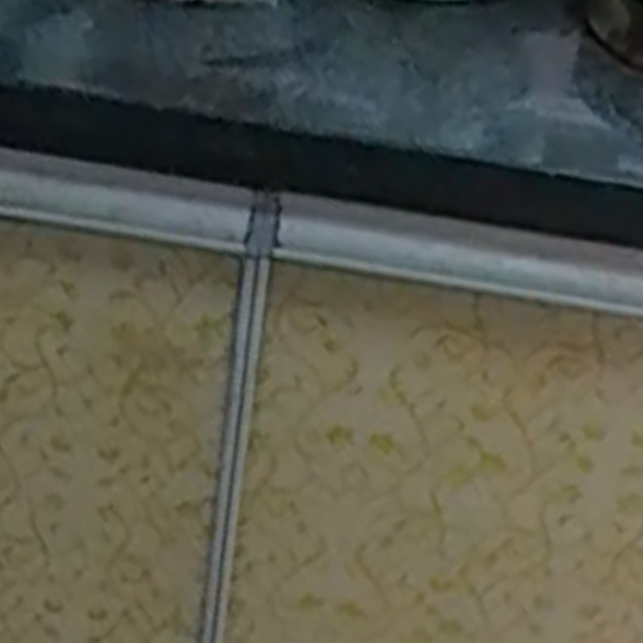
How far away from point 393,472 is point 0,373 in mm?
220

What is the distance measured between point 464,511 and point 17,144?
0.30 m

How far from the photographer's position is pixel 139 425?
0.70 metres

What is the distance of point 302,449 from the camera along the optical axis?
2.293 ft

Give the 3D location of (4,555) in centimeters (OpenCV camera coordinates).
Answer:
(-18.6, 13.8, 75.8)

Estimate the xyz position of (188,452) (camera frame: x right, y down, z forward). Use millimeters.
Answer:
(-73, 72, 709)

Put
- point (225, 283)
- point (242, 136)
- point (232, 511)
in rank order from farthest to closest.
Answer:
point (232, 511), point (225, 283), point (242, 136)

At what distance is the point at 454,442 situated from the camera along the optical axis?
684 millimetres

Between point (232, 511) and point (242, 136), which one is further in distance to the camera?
point (232, 511)

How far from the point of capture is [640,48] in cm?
71.4

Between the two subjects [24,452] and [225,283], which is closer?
[225,283]

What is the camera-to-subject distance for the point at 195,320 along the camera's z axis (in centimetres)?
66.4

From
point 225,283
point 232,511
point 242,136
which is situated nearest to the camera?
point 242,136

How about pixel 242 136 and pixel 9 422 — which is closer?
pixel 242 136

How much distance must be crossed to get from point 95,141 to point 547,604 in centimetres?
36.0

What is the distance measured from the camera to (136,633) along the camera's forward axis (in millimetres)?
779

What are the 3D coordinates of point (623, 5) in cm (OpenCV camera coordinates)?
(17.2, -18.0, 74.3)

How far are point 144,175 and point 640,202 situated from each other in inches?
9.15

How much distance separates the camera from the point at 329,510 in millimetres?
716

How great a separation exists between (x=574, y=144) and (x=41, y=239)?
10.63 inches

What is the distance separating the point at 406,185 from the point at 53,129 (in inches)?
6.67

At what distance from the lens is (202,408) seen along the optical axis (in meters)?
0.69

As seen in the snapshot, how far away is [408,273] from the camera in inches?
25.19
